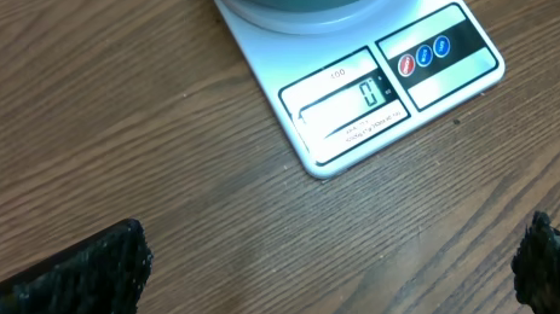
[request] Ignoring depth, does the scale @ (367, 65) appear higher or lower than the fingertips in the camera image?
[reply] Higher
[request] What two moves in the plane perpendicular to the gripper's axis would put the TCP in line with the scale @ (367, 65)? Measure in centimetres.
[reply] Right by 1.8 centimetres, down by 2.0 centimetres
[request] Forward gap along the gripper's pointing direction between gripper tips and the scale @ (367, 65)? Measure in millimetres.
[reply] Approximately 174 millimetres
